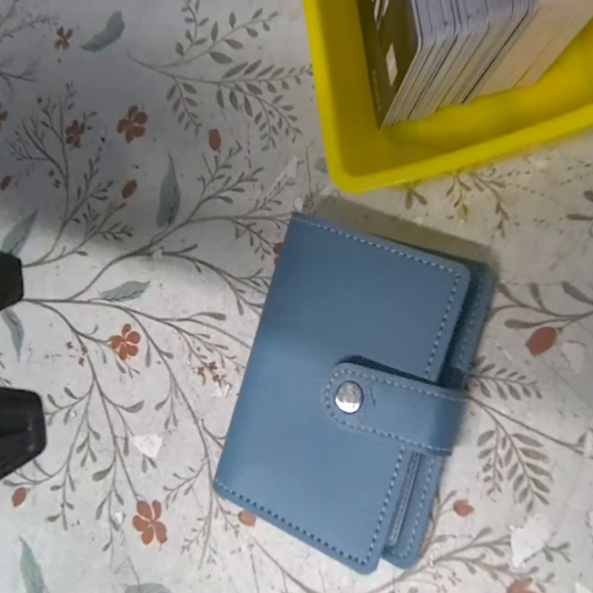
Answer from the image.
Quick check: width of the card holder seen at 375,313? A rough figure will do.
8 cm

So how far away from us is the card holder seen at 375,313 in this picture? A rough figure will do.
22 cm

